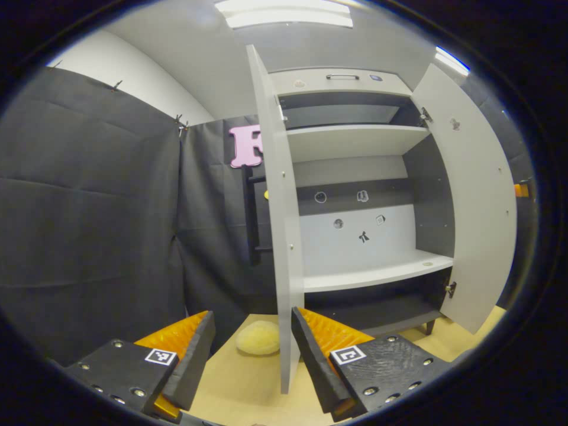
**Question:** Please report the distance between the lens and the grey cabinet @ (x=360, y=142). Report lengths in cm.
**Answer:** 56.5 centimeters

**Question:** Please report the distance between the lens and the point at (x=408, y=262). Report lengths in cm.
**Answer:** 52.2 centimeters

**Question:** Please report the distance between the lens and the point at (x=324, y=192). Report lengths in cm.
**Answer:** 73.0 centimeters

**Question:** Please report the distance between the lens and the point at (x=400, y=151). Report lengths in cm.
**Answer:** 62.9 centimeters

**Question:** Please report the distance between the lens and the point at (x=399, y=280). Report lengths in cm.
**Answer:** 65.1 centimeters

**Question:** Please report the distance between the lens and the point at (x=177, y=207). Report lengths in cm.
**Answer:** 96.2 centimeters

